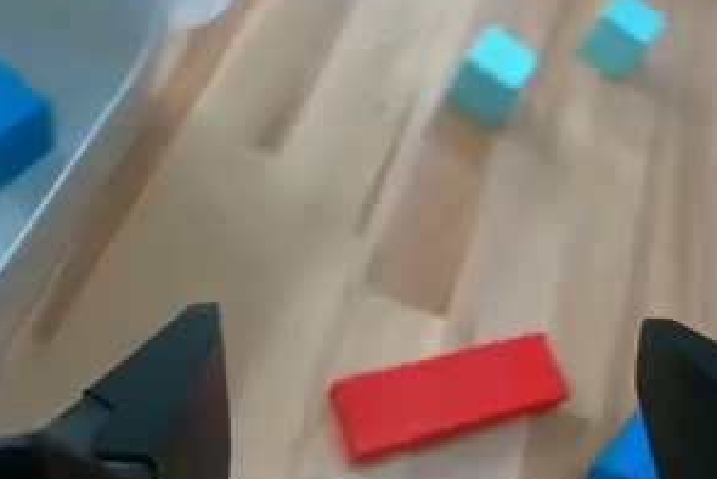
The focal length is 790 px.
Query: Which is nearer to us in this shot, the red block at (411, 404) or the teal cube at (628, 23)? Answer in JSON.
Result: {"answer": "red block"}
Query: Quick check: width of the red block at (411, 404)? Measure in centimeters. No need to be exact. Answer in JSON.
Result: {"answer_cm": 3}
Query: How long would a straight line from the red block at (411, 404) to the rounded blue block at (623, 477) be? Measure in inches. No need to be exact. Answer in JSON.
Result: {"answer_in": 3}
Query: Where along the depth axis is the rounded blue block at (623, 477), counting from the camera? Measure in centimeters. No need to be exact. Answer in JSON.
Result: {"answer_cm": 29}
